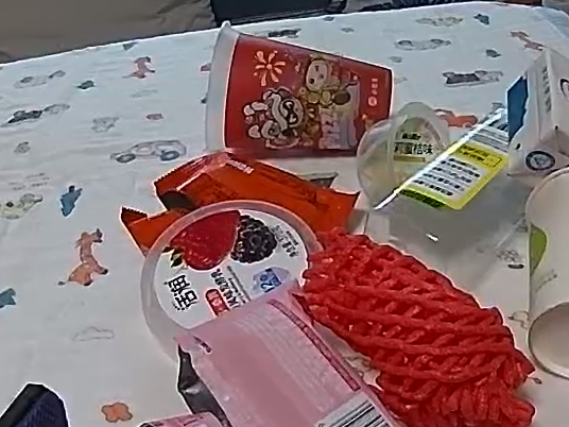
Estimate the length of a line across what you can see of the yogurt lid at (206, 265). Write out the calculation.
Real size ≈ 8.5 cm
Edge pixels: (142, 300), (296, 218)
Size in pixels = √((296 − 142)² + (300 − 218)²) = 174 px
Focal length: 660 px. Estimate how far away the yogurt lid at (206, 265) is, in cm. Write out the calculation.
Distance = focal length × real size / size in pixels = 660 × 8.5 / 174 = 32.2 cm
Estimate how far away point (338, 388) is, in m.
0.233
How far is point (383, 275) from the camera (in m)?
0.253
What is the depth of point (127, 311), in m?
0.324
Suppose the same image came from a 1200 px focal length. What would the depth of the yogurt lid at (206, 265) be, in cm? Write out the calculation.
Distance = focal length × real size / size in pixels = 1200 × 8.5 / 174 = 58.6 cm
